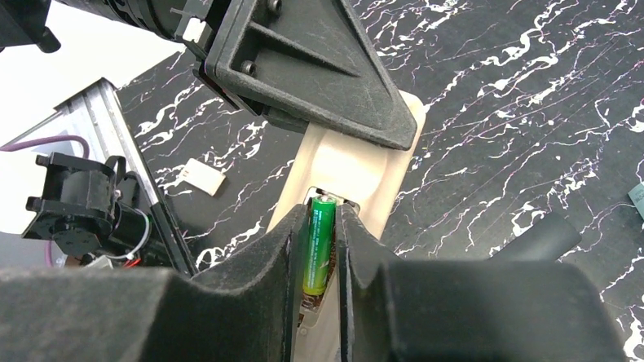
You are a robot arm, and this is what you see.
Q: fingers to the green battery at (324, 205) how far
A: 0.2 inches.
